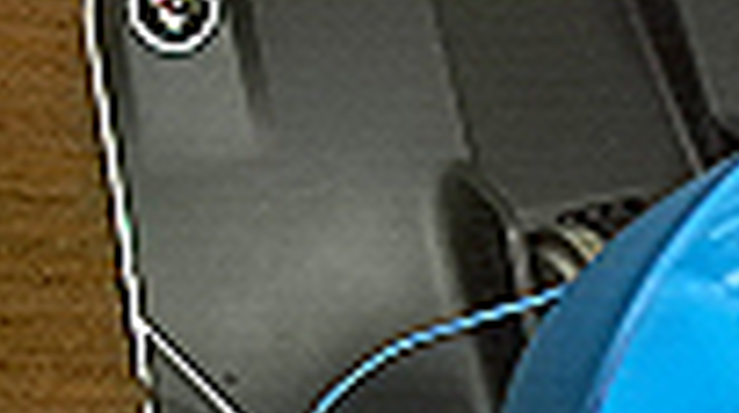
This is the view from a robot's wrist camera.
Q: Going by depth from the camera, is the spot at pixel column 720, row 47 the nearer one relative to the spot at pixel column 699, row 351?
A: No.
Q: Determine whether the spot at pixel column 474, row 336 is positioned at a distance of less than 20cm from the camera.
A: No.
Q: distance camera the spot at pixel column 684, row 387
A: From the look of it, the spot at pixel column 684, row 387 is 19.0cm from the camera.
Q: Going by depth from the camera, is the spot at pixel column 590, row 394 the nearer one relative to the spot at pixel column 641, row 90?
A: Yes.
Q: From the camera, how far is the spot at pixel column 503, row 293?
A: The distance from the camera to the spot at pixel column 503, row 293 is 41.7cm.
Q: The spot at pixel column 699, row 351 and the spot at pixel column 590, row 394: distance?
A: A straight line from the spot at pixel column 699, row 351 to the spot at pixel column 590, row 394 would be 6.9cm long.
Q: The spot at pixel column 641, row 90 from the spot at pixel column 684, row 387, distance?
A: The actual distance between the spot at pixel column 641, row 90 and the spot at pixel column 684, row 387 is close to 36.9cm.
